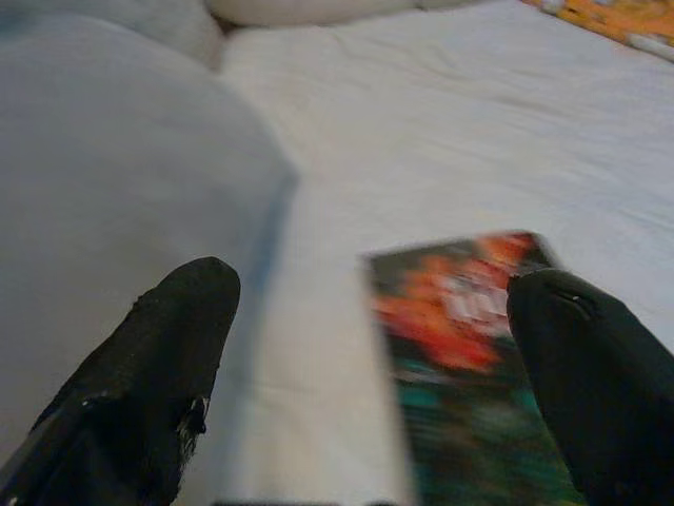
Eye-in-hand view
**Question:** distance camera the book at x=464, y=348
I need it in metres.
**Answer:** It's about 0.282 metres away.

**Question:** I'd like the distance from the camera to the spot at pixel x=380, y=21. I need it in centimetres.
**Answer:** 92.5 centimetres or so.

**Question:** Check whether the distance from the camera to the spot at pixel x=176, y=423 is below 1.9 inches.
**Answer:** No.

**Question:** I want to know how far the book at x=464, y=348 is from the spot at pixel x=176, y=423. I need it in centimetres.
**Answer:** I get 24.0 centimetres.

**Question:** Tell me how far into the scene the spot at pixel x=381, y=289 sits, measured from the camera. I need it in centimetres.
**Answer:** It's roughly 32.6 centimetres from the lens.

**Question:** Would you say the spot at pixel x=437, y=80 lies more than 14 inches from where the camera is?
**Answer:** Yes.

